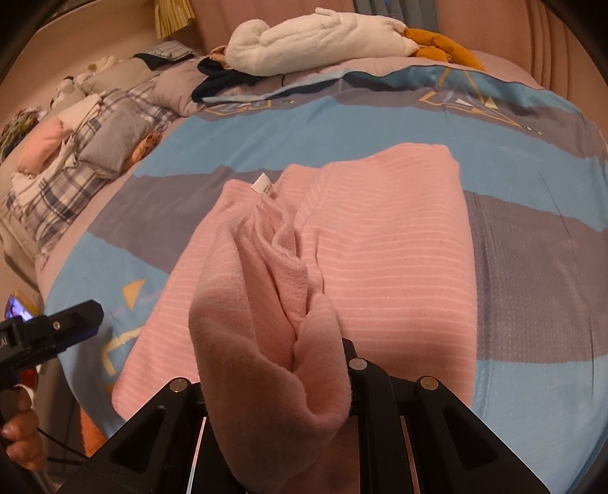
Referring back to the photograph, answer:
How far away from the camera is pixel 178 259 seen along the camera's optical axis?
20.4 cm

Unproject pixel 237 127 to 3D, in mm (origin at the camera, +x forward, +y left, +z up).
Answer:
(412, 136, 274)

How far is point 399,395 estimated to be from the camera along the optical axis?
0.218ft

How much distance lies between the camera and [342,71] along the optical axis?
40.7 centimetres

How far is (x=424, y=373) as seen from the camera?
0.085 m

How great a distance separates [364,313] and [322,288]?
1.02 inches

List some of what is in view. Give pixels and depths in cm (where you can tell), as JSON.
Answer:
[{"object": "pink garment", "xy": [380, 243], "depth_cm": 12.5}, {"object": "small white label", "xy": [263, 189]}, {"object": "white plush toy", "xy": [315, 38]}]

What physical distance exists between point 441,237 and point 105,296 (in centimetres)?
32.1

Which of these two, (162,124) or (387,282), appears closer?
(387,282)

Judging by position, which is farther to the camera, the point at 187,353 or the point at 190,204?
the point at 190,204

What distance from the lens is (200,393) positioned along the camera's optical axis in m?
0.067

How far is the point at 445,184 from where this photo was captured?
132 millimetres

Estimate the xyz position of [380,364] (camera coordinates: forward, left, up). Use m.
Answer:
(0.094, -0.034, -0.046)

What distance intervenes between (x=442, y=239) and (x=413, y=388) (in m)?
0.079

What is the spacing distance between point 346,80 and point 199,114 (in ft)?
1.312

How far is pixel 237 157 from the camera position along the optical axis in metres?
0.302

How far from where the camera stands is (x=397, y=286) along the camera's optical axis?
0.109m

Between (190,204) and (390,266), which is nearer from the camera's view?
(390,266)
